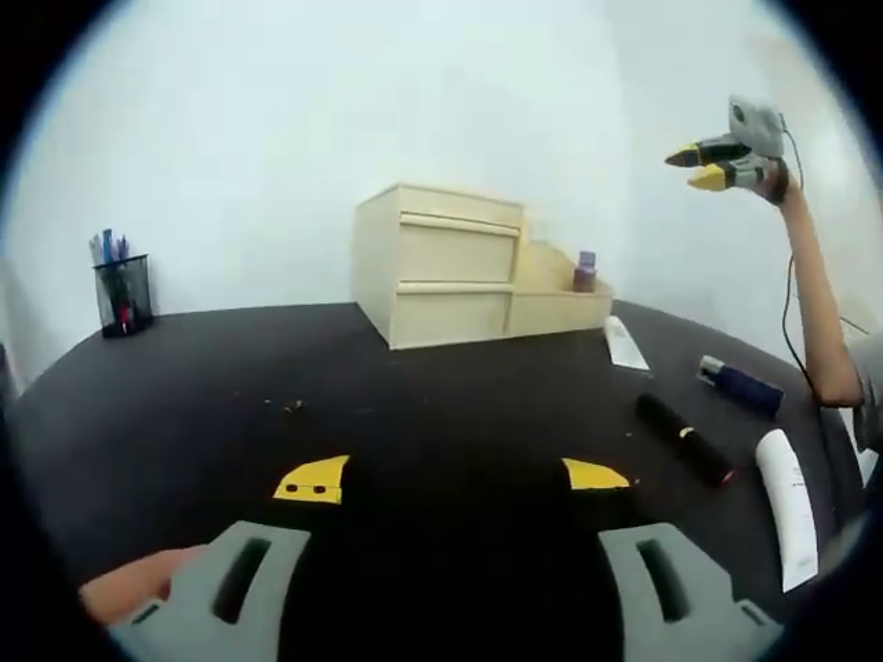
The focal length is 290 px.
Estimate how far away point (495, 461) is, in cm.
13.1
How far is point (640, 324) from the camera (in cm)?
45.8
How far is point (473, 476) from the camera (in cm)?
12.0
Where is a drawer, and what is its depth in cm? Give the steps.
Pixel: (439, 248)
Edge pixels: (453, 280), (460, 221)
Size in the image = √((460 - 453)² + (280 - 221)²) = 59 px
Actual size ≈ 5.6 cm
Distance from the camera = focal length × actual size / size in the image = 290 × 5.6 / 59 = 27.5 cm
